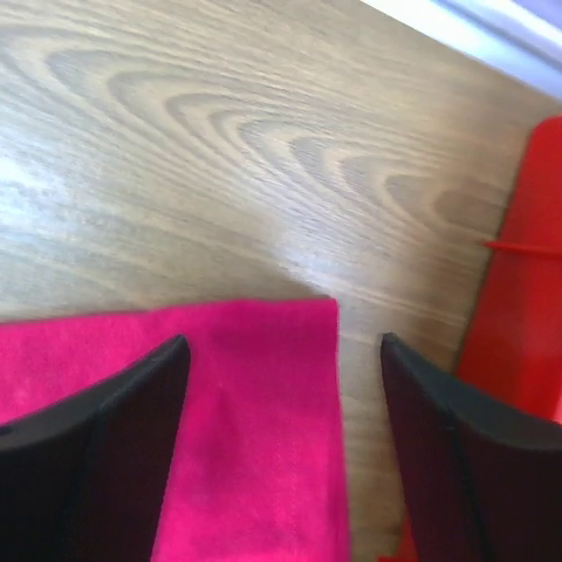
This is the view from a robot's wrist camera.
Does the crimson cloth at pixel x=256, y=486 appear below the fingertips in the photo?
Yes.
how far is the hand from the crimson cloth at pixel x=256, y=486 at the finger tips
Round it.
Distance is 0.08 meters.
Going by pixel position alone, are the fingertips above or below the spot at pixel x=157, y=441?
In the picture, the fingertips are above the spot at pixel x=157, y=441.
